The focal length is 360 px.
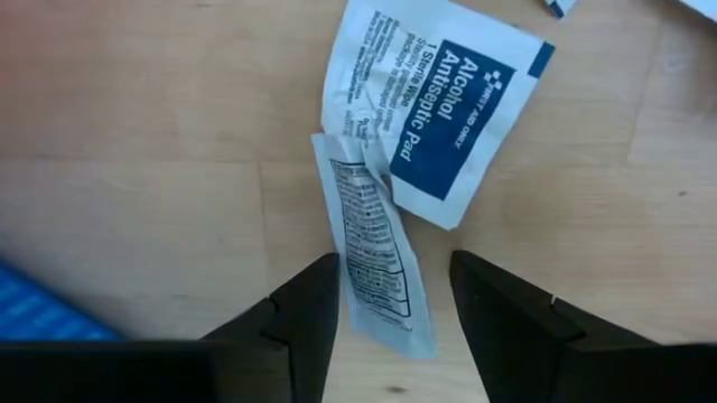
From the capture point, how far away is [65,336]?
0.359ft

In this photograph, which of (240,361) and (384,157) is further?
(384,157)

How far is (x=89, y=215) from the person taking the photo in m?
0.11

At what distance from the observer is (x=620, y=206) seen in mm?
99

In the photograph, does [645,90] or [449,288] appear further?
[449,288]

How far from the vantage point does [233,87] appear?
93mm

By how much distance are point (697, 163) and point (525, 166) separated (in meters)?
0.04

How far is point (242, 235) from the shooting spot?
10.8 cm

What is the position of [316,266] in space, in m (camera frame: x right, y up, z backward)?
(-0.011, -0.016, -0.092)

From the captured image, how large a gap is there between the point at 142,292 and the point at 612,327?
0.13 m

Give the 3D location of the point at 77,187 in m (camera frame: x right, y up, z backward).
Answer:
(-0.083, 0.005, -0.106)

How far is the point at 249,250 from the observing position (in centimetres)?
11.0

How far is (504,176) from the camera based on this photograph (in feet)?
0.32

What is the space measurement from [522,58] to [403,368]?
0.333 feet

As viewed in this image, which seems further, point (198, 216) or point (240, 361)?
point (198, 216)

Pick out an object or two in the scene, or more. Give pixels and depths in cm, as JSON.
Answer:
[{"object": "narrow packet", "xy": [375, 252], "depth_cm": 10.2}]

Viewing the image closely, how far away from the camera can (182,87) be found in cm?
9.4

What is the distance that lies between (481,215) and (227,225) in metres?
0.07
